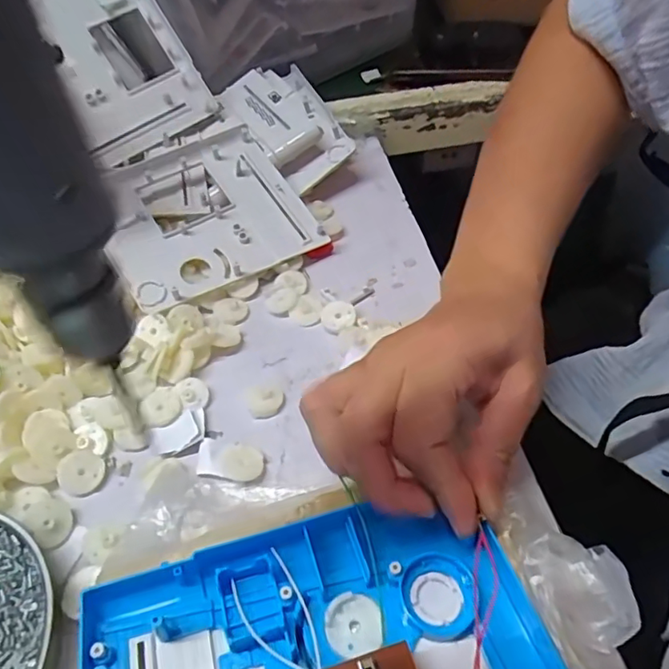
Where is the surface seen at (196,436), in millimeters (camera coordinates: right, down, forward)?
(-77, 56, 306)

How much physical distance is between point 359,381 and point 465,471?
0.188ft

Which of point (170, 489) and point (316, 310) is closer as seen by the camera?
point (170, 489)

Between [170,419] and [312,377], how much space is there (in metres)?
0.087

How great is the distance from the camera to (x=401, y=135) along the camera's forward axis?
0.547 m

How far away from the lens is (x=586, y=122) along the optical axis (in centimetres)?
32.4

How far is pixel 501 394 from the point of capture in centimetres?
24.0

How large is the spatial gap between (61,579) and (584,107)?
0.381 metres

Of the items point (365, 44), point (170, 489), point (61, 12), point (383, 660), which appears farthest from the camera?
point (365, 44)

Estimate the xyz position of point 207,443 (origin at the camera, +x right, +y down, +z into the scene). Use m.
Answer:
(-0.070, 0.060, 0.305)

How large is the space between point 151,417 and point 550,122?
0.294 meters

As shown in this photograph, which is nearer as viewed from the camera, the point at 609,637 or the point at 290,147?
the point at 609,637

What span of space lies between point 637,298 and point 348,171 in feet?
2.051

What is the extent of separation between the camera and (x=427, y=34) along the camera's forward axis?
621 millimetres

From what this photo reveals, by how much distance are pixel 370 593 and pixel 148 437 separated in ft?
0.510

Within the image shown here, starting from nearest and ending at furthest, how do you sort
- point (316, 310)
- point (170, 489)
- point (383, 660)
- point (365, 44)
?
point (383, 660) → point (170, 489) → point (316, 310) → point (365, 44)

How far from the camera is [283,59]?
571 mm

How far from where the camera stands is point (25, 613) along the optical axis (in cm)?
24.9

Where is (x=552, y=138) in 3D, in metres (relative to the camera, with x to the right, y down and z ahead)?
(0.129, -0.116, 0.325)

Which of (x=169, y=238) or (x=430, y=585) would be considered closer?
(x=430, y=585)

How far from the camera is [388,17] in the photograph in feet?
1.966

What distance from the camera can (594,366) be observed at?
37.5 centimetres

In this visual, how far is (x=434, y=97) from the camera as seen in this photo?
545 mm
